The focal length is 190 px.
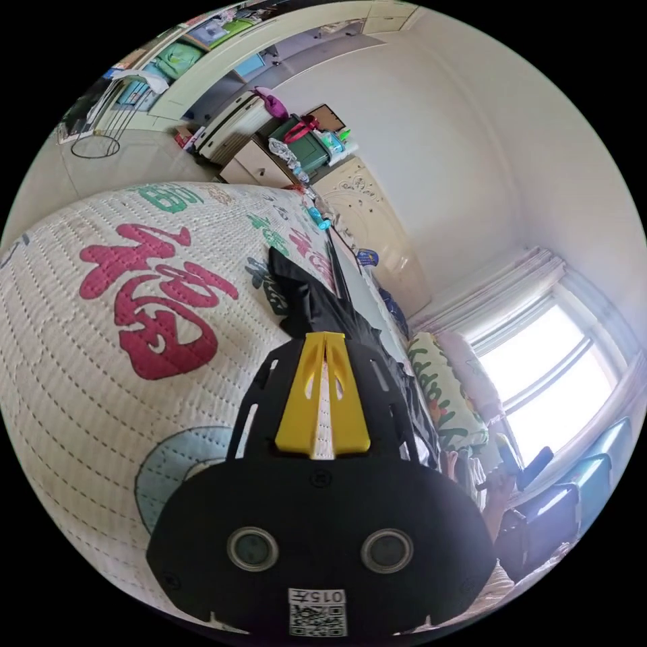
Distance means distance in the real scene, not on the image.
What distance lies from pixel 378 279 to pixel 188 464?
113.31 inches

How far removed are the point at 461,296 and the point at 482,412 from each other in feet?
6.619

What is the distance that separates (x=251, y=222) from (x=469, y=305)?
307.8 cm

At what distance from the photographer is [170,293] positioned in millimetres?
131

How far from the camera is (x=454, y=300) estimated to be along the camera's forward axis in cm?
260.4

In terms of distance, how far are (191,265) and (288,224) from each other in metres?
0.518

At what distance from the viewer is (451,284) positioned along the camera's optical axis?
9.455 ft

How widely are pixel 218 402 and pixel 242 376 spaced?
37 mm

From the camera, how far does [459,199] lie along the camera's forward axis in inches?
77.30

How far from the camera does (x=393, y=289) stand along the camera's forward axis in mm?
2834

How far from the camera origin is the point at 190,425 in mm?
99

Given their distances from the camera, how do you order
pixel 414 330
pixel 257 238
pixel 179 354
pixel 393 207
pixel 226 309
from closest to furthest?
pixel 179 354, pixel 226 309, pixel 257 238, pixel 393 207, pixel 414 330

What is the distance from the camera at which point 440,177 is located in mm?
1803

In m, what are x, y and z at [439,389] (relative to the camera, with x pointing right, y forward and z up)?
(0.984, 1.414, -0.507)

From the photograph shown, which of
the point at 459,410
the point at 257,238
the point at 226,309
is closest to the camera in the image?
the point at 226,309

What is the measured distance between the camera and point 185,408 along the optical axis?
0.102 meters

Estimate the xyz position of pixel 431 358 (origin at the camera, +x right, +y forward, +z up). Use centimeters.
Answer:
(103.5, 166.8, -26.6)

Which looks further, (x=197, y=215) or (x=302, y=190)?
(x=302, y=190)

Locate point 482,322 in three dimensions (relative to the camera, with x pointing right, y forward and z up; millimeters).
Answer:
(2158, 2082, 115)

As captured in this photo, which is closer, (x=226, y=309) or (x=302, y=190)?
(x=226, y=309)

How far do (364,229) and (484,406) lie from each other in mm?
2403

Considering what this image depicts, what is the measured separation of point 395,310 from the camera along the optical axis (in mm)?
2535

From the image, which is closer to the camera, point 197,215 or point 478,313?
point 197,215
